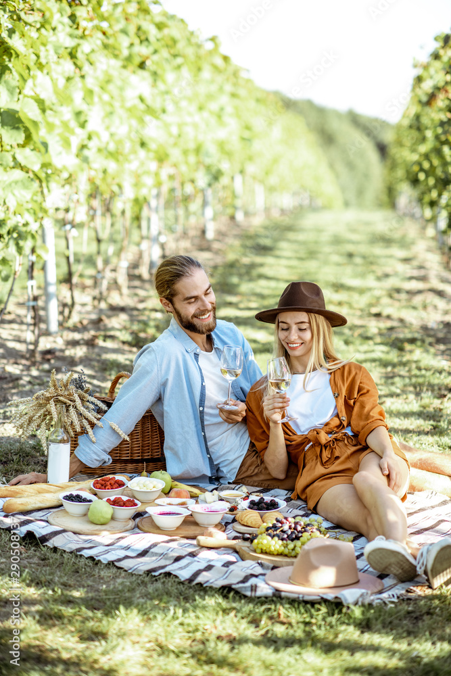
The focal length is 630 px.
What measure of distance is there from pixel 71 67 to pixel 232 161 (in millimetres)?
9167

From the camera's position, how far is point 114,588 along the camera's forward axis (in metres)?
2.68

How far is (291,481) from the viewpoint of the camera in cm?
384

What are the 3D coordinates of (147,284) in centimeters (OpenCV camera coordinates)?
(-128, -88, 1035)

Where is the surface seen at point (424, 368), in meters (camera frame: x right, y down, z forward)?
(2.13, 0.33, 6.76)

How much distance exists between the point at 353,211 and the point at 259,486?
36.3 m

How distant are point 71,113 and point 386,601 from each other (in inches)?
187

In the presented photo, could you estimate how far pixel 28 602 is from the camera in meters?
2.55

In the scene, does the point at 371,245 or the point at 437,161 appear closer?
the point at 437,161

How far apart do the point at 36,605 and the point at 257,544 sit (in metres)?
1.00

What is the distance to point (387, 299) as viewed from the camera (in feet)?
35.3

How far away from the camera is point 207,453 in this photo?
12.7 feet

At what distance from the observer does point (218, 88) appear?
11.5m

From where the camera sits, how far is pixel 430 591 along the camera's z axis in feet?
8.72

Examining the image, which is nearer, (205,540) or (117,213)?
(205,540)

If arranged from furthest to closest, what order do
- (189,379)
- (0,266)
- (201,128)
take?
1. (201,128)
2. (0,266)
3. (189,379)

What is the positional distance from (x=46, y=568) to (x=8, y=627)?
50cm

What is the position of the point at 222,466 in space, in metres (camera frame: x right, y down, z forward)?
(-0.02, 0.79, 3.90)

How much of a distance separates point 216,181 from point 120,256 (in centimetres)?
568

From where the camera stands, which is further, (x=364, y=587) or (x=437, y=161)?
(x=437, y=161)

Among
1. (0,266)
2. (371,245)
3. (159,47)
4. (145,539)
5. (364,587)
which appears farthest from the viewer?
(371,245)

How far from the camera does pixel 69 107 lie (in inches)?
215

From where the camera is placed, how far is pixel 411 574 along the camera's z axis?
273cm
